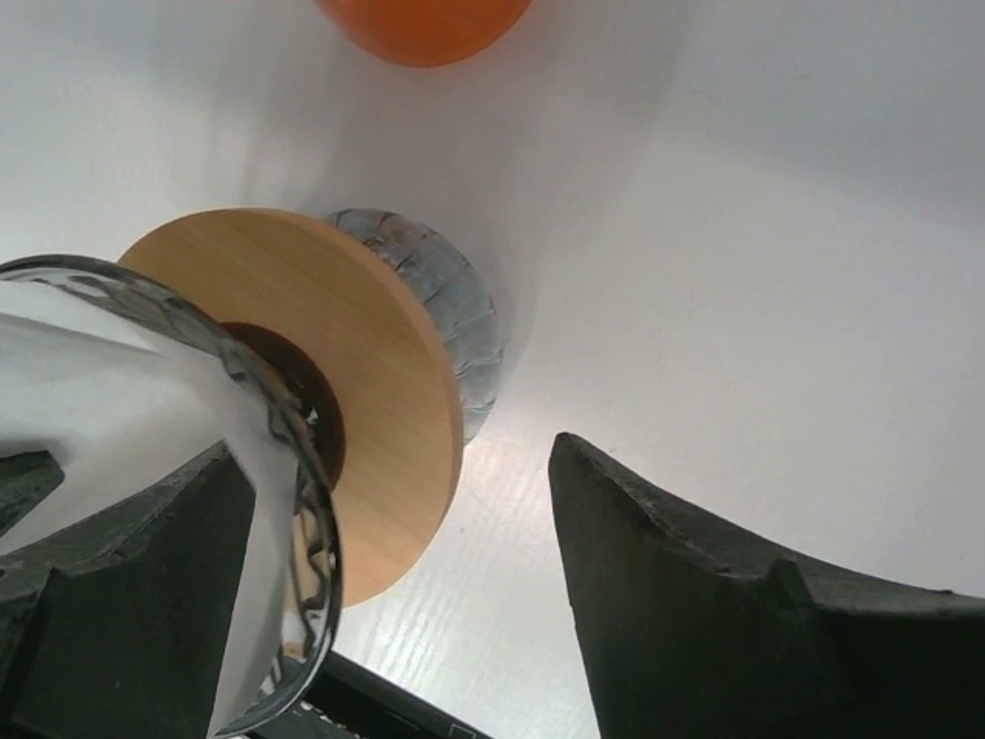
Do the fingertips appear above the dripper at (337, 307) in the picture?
no

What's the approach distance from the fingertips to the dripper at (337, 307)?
1.5 inches

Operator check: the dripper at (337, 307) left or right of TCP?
left

